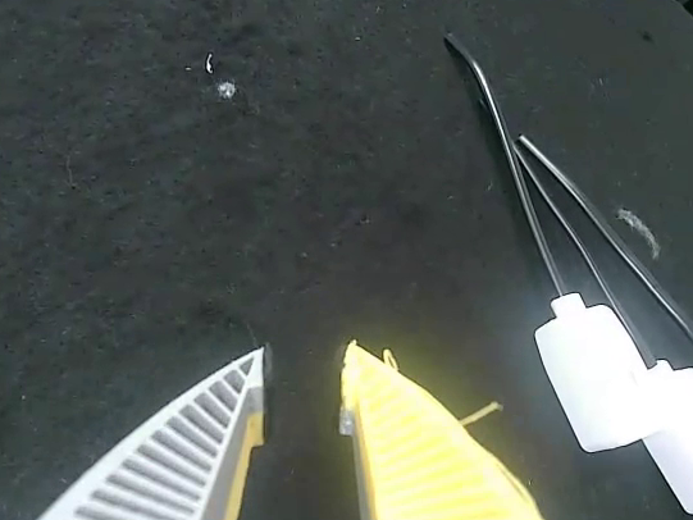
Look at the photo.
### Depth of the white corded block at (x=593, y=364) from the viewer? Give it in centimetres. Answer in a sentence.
The distance from the camera to the white corded block at (x=593, y=364) is 19.9 centimetres.

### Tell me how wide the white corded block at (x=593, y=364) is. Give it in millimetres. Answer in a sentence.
The width of the white corded block at (x=593, y=364) is 33 millimetres.

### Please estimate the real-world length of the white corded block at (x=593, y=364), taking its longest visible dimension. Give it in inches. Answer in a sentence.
In the real world, the longest dimension of the white corded block at (x=593, y=364) is about 2.1 inches.

